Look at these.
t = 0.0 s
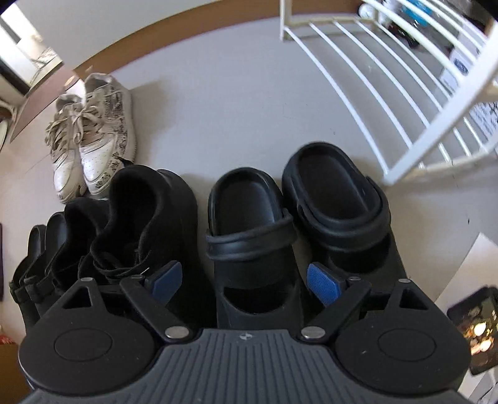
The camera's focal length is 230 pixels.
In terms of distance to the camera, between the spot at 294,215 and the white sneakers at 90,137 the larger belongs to the white sneakers at 90,137.
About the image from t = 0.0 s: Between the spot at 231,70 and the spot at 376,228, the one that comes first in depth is the spot at 376,228.
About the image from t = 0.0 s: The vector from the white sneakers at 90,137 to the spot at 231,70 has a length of 30.4 cm.
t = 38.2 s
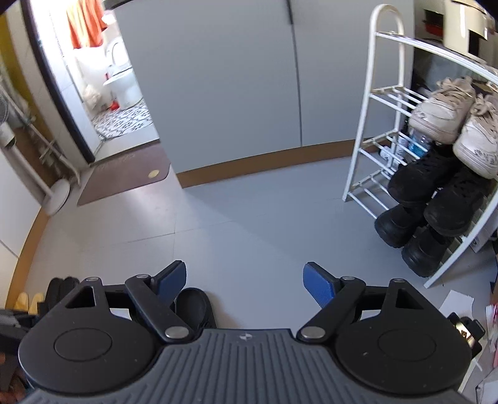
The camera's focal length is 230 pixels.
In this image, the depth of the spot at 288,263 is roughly 63.5 cm.
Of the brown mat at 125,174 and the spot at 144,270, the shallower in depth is the spot at 144,270.
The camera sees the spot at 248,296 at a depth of 59.0 cm.
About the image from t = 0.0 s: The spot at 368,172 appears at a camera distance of 30.4 cm.
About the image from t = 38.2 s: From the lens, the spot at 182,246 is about 73.7 cm away.
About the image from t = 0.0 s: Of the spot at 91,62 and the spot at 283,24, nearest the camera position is the spot at 283,24.
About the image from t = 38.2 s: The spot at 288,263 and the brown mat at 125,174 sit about 97.0 cm from each other.
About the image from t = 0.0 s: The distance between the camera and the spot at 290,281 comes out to 20.3 cm.
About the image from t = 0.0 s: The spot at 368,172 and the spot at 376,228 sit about 15.5 cm from each other.
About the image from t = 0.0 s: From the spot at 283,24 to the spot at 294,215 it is 42.9 cm.
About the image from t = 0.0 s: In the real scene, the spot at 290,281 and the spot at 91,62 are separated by 74.4 cm, point to point.
